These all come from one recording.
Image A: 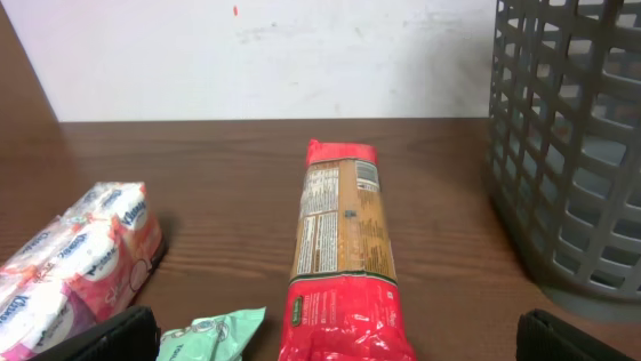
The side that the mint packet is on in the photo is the left.
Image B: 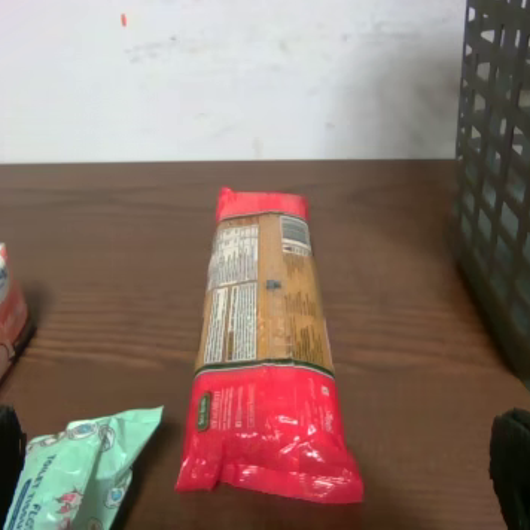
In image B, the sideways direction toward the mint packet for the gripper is left.
